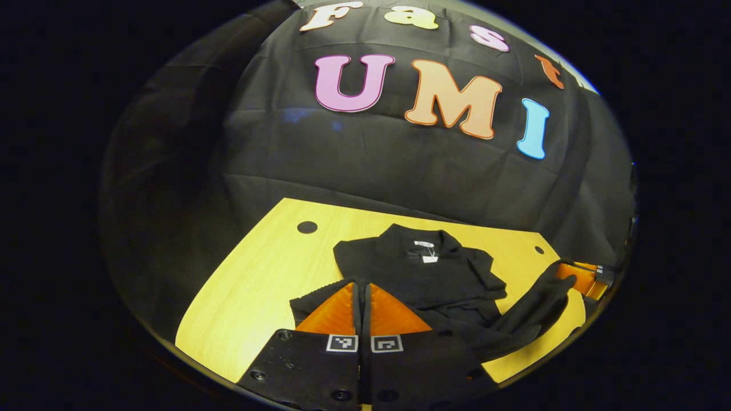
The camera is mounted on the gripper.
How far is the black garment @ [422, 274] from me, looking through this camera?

34 cm

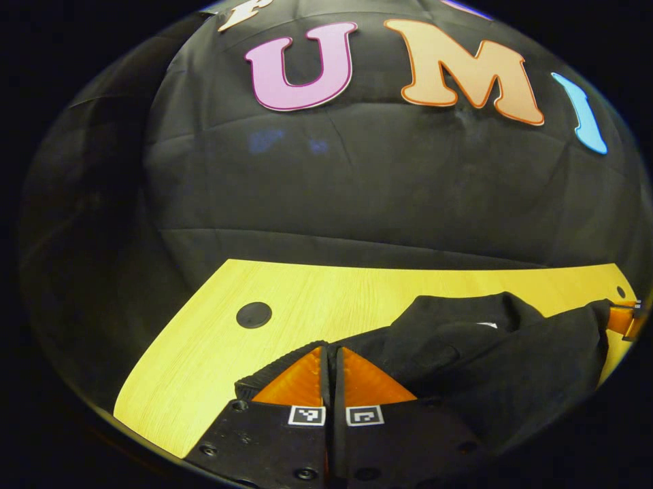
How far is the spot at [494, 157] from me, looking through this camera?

30 cm

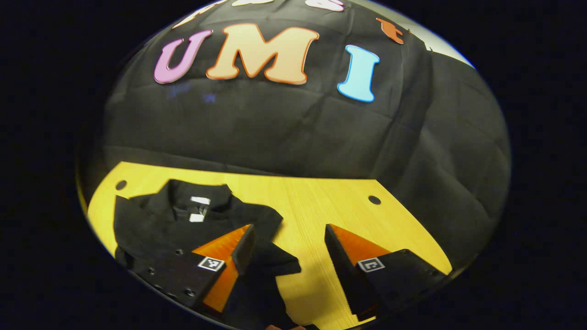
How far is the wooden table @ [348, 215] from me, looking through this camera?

35 cm

